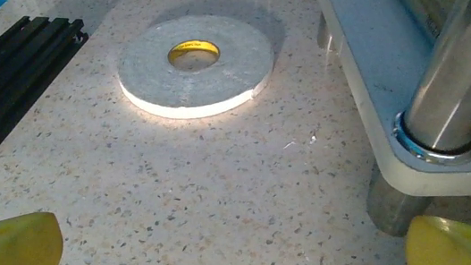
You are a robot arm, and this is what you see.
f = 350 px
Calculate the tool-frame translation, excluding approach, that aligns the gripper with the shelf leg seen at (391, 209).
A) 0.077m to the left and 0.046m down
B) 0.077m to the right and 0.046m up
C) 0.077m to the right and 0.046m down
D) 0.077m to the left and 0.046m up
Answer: C
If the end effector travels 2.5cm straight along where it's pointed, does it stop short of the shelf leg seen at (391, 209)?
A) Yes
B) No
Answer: A
